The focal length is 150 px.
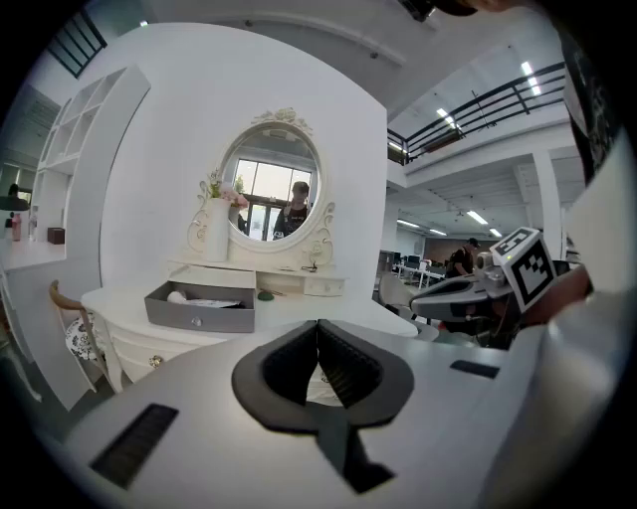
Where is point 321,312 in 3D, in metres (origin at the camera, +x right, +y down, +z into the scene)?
(0.018, 0.194, 0.450)

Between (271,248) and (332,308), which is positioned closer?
(332,308)

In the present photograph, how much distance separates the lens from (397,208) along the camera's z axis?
12.709 ft

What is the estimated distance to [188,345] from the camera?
21.9 cm

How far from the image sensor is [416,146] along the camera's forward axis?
8.409ft

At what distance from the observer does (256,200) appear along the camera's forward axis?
2.122 ft

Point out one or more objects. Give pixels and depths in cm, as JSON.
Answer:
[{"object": "box", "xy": [200, 307], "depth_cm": 23.9}]

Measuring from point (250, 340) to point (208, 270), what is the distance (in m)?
0.46

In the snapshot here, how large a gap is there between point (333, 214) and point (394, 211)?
12.775ft

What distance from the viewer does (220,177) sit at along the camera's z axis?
46.3 centimetres

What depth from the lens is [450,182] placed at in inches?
82.40

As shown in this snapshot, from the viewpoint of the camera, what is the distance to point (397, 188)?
292.0 cm

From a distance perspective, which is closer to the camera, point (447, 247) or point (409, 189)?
point (409, 189)

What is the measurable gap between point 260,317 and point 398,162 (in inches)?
148.68

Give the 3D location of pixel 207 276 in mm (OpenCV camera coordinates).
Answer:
(-314, 75, 375)

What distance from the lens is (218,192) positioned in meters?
0.47

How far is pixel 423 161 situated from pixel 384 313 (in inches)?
121.73

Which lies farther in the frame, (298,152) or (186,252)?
(298,152)
